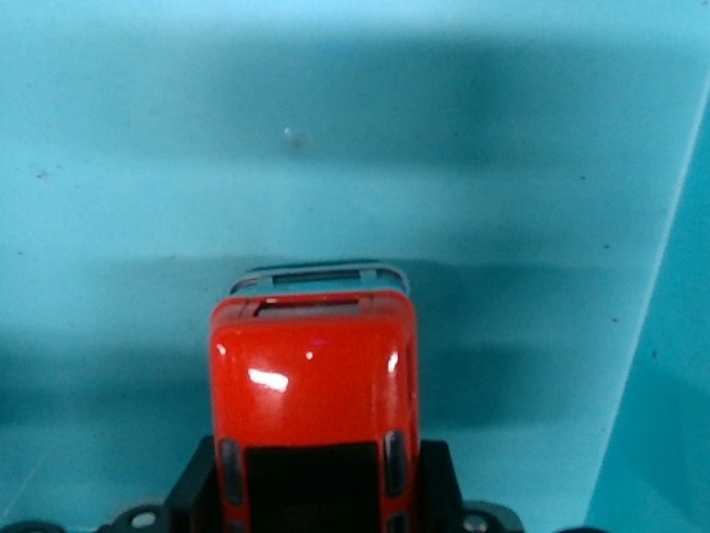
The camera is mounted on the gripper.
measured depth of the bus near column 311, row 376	12.5 cm
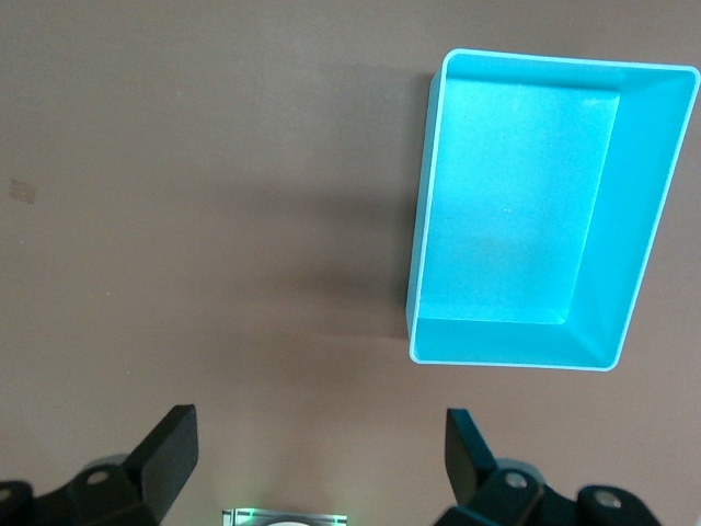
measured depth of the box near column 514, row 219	52.7 cm
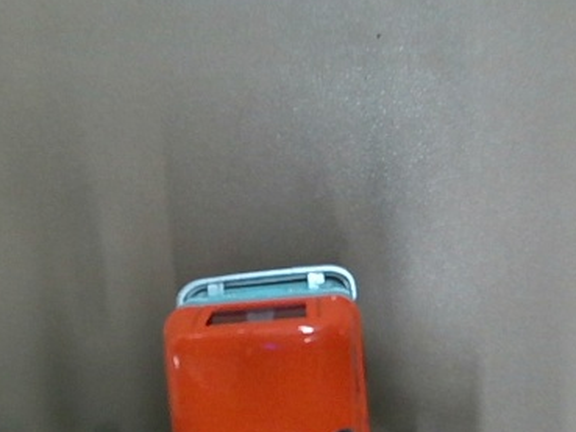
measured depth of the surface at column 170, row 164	18.1 cm
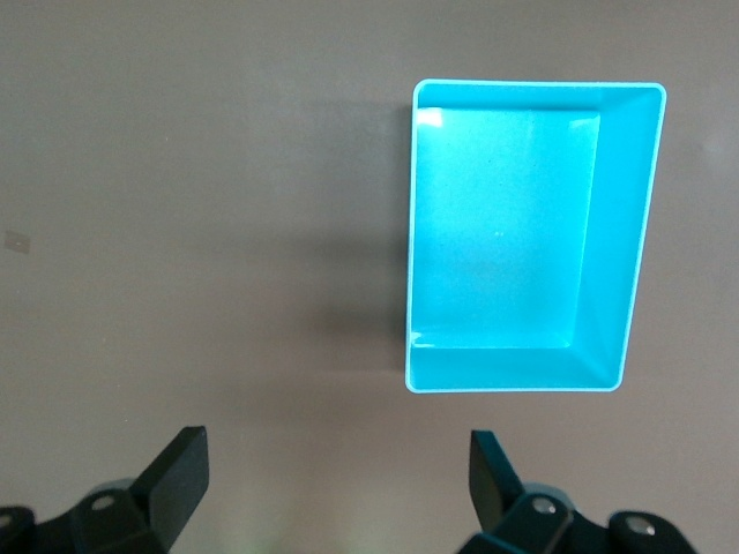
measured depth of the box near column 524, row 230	54.6 cm
